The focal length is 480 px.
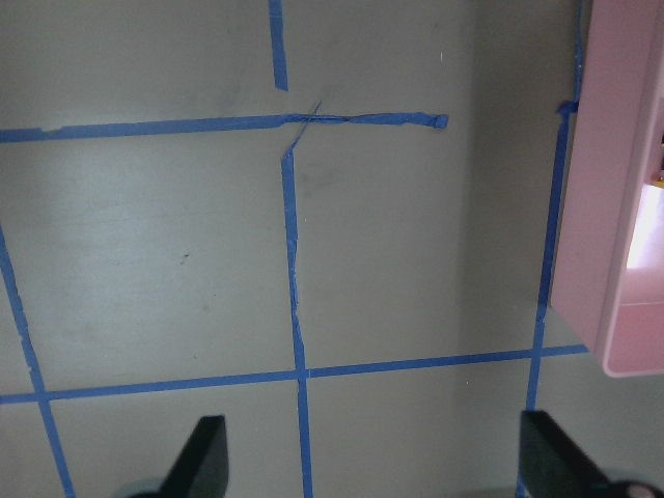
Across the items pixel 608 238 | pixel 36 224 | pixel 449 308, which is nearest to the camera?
pixel 608 238

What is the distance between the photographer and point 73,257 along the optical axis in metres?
0.413

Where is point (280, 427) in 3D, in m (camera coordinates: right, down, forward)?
(-0.054, 0.181, 0.488)

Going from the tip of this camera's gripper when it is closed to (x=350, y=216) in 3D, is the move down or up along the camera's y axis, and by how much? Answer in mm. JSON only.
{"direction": "up", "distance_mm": 86}

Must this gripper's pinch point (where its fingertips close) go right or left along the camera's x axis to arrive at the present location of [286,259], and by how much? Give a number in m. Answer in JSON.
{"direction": "left", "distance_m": 0.054}

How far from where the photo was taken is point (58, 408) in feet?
1.504

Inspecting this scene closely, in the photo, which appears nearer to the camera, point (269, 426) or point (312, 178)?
point (312, 178)

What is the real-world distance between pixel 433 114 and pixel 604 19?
0.146m

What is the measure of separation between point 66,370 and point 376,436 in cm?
30.8

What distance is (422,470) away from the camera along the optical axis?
0.522 metres

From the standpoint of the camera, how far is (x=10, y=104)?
37.0 centimetres

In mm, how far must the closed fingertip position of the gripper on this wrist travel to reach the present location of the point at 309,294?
286

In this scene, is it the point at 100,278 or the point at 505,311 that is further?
the point at 505,311

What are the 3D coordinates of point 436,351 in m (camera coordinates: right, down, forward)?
(0.100, 0.101, 0.475)

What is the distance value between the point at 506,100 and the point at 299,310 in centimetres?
25.8

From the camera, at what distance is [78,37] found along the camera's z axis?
36.0 cm

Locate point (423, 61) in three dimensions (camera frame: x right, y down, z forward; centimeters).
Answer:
(7.2, -15.1, 38.8)

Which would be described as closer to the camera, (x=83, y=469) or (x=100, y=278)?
(x=100, y=278)

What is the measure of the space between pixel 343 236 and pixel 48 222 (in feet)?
0.817

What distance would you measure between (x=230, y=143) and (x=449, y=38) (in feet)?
0.639

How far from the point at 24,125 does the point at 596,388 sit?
1.928 feet

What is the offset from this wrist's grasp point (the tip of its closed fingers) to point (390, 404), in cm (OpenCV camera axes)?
(4.6, 10.0, 33.0)

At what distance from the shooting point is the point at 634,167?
338 millimetres

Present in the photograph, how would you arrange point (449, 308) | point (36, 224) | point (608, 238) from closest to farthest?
point (608, 238) → point (36, 224) → point (449, 308)

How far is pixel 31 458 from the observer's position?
47.3 centimetres

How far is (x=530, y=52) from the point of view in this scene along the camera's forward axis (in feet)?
1.289

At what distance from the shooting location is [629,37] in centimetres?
34.1
